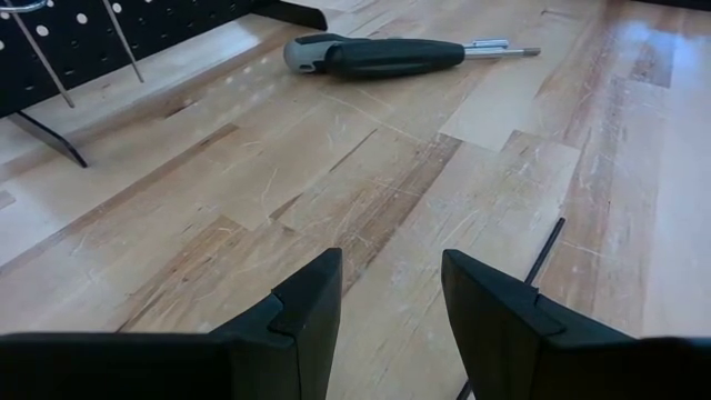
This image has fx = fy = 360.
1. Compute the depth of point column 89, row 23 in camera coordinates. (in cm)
roughly 24.9 centimeters
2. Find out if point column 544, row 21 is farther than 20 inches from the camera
no
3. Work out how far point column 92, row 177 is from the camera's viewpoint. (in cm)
roughly 22.1 centimeters
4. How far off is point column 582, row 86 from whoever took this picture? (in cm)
roughly 29.5 centimeters
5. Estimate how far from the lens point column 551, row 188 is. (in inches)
roughly 8.3 inches
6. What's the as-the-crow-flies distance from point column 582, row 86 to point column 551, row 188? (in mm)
roughly 141 millimeters
